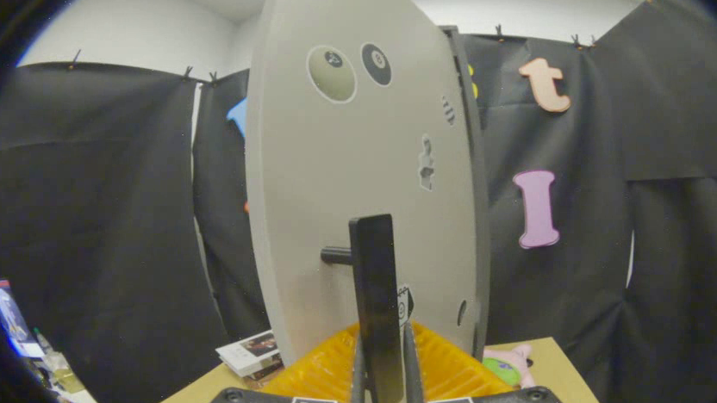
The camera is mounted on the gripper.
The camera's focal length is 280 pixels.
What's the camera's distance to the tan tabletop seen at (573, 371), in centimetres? I'd say 46.5 centimetres.
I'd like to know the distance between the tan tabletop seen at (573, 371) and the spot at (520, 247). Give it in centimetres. I'd say 53.2 centimetres.
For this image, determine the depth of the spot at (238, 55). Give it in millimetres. It's about 1330 millimetres away.
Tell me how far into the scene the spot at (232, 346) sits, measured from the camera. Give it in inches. Approximately 28.1 inches.
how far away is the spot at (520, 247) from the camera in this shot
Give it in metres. Its depth is about 0.860 metres.
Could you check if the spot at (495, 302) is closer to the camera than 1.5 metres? Yes
